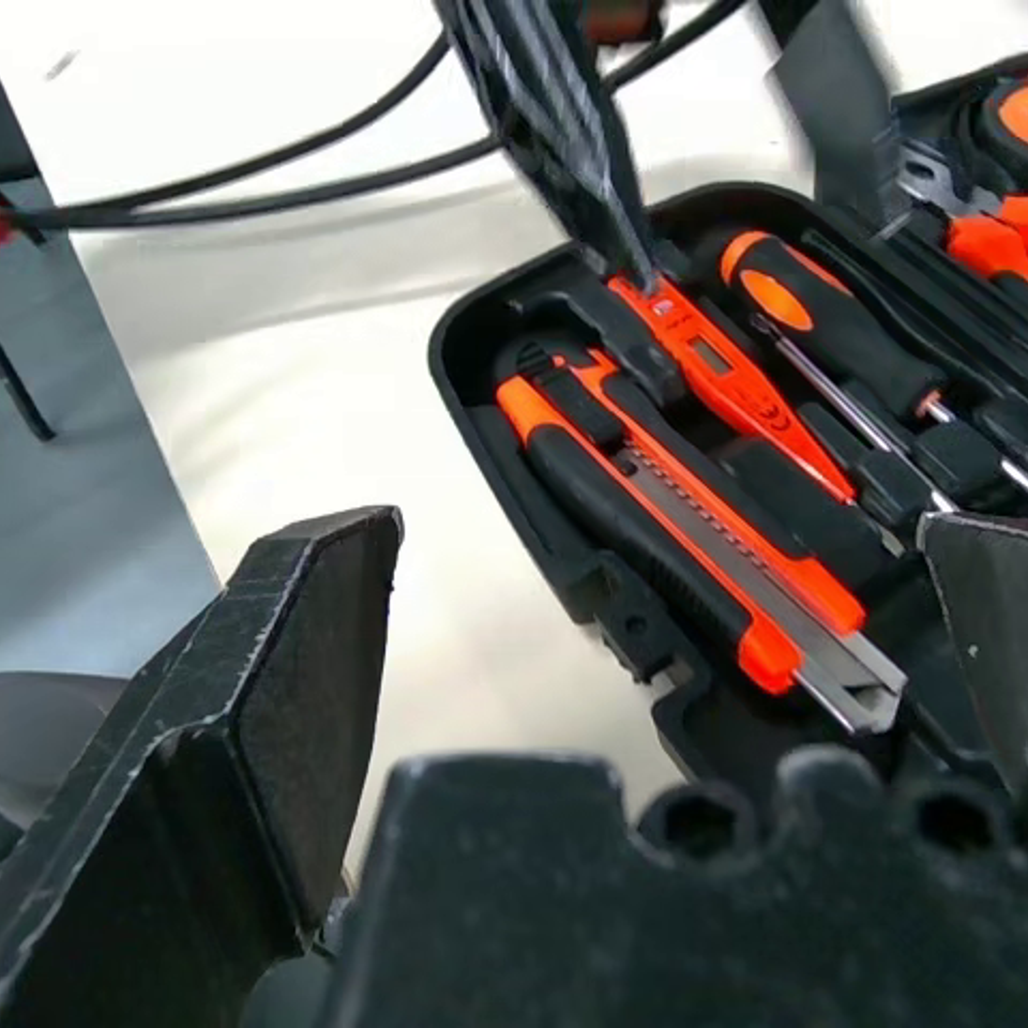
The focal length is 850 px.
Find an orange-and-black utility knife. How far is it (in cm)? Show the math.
Pixel: (609, 459)
Edge pixels: (654, 585), (742, 494)
Size in pixels = √((742 - 654)² + (585 - 494)²) = 127 px
Physical size ≈ 3.3 cm
Depth = focal length × physical size / size in pixels = 850 × 3.3 / 127 = 22.1 cm
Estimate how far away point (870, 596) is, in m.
0.21
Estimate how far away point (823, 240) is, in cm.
27.4
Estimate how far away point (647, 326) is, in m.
0.26
